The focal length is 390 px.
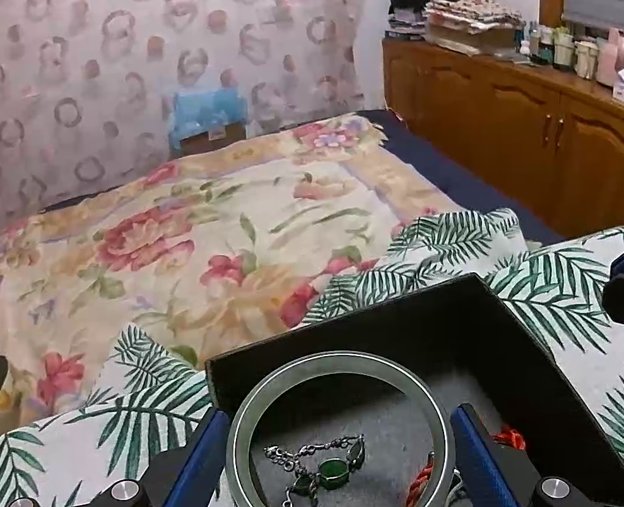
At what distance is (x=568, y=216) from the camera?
1.17 meters

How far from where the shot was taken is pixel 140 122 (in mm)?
1687

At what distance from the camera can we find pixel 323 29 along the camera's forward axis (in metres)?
1.74

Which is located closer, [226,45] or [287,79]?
[226,45]

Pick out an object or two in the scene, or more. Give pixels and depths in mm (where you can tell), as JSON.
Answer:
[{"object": "floral bedspread", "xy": [190, 237], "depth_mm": 875}, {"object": "black box", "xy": [468, 319], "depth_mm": 172}, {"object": "red braided cord", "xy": [421, 483]}, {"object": "wooden cabinet", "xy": [544, 136], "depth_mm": 1171}, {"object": "pale green bangle", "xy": [247, 432]}]

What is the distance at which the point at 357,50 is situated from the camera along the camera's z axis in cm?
188.8

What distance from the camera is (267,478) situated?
156mm

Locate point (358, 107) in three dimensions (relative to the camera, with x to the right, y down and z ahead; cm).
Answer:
(23.8, -80.8, 202.5)

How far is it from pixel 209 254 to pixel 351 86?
4.979 feet

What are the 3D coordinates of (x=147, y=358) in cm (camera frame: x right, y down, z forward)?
(-24.3, 14.6, 51.9)

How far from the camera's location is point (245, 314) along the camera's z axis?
2.028 feet

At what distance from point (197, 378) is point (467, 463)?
161 mm

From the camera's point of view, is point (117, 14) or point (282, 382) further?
point (117, 14)

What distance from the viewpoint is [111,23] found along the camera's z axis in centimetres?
137.3

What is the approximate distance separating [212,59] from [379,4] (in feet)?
3.02

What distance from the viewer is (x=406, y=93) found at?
190.3 centimetres

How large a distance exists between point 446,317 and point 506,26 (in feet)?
5.48
